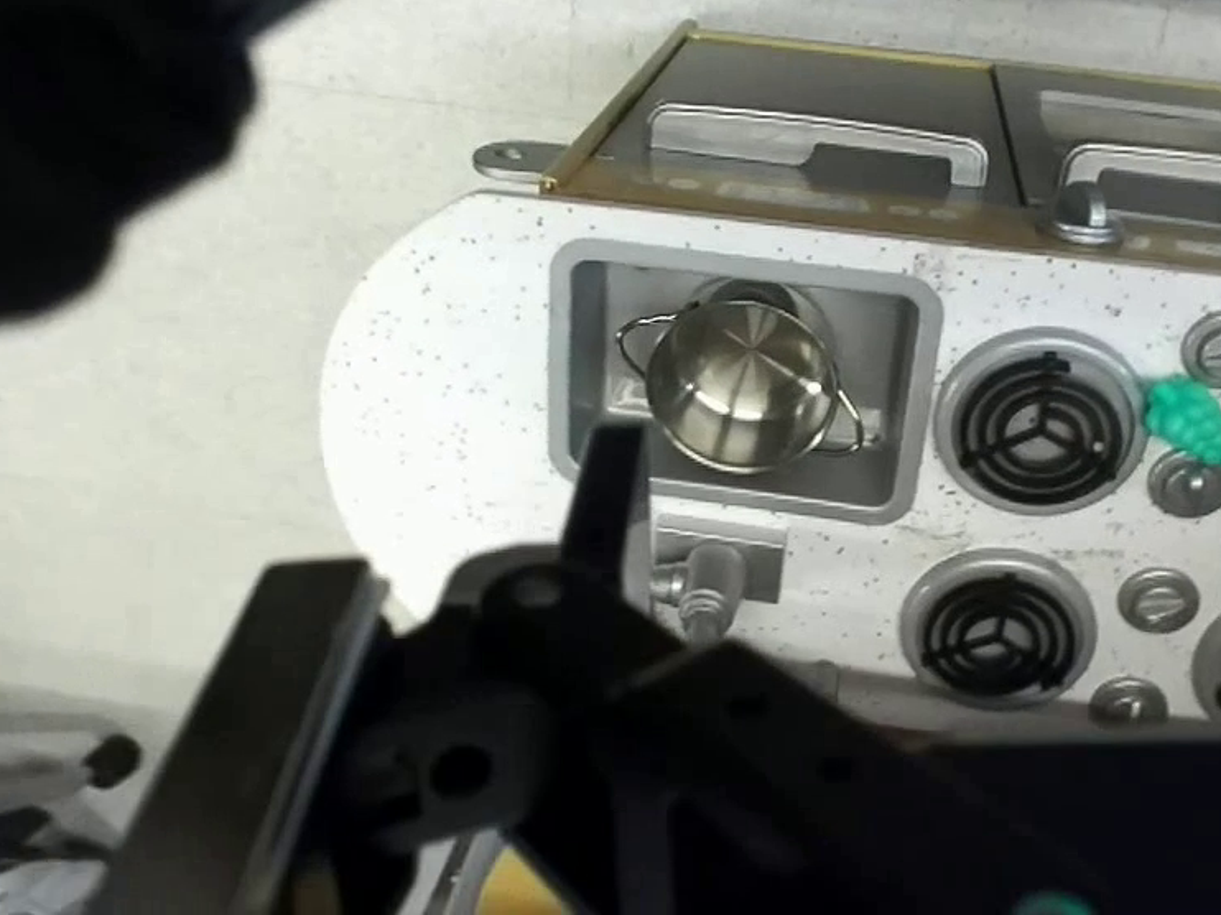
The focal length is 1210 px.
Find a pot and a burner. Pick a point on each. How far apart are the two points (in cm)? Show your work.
Pot: pixel (742, 384), depth ≈ 83.7 cm
Burner: pixel (1042, 431), depth ≈ 78.1 cm
Difference across the image ≈ 19.7 cm
Depth difference = 83.7 − 78.1 = 5.6 cm
Total distance = √(difference across the image² + depth difference²) = √(19.7² + 5.6²) = 20.5 cm
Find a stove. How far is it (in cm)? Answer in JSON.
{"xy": [1100, 542], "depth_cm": 81.7}
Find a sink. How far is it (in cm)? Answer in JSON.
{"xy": [881, 318], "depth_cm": 80.3}
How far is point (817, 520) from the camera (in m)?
0.842
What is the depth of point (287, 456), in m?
1.617
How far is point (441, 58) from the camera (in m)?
1.371
